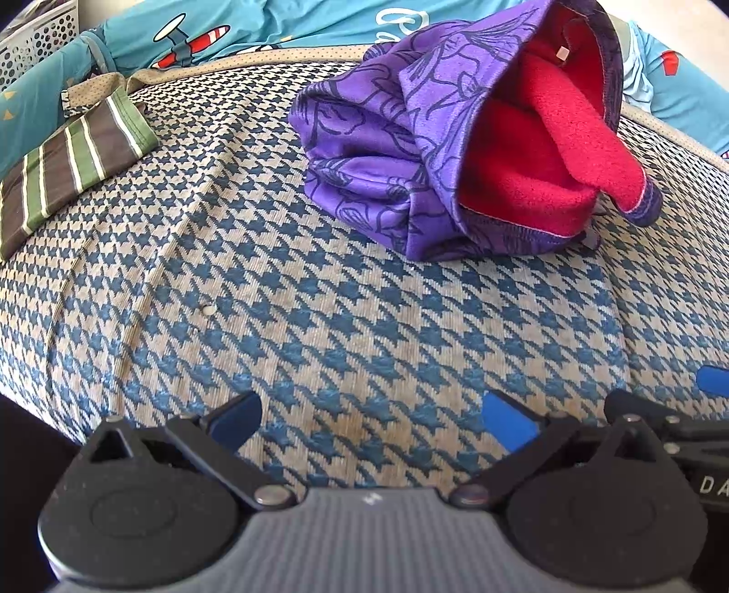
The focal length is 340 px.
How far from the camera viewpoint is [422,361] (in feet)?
0.584

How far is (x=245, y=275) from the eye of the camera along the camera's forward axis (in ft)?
0.669

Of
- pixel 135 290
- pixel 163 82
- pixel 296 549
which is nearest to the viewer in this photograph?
pixel 296 549

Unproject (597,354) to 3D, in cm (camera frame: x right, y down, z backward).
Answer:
(14.1, 2.5, -17.9)

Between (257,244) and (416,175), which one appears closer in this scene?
(416,175)

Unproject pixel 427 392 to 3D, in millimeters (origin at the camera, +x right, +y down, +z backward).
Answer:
(28, 40, -170)

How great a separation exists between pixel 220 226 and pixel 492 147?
18.9 cm

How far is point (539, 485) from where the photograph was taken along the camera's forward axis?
0.055 meters

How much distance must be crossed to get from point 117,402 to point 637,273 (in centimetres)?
38.5

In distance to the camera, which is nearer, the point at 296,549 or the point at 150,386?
the point at 296,549

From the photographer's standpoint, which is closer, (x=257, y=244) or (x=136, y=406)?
(x=136, y=406)

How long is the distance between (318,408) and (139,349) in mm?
121

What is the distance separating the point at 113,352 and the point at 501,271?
0.856 ft

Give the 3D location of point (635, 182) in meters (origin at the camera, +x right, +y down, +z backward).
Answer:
(0.126, -0.063, -0.118)

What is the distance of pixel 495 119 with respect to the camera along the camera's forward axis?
0.497ft

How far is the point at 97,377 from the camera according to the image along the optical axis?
166 millimetres

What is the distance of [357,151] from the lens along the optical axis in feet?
0.660

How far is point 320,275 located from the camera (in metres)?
0.206

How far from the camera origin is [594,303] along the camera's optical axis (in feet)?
0.650

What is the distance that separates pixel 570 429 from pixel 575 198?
118 millimetres

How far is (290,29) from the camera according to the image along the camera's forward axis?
0.372 metres

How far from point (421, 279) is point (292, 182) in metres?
0.134

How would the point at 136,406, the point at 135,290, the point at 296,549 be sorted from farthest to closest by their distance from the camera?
the point at 135,290
the point at 136,406
the point at 296,549
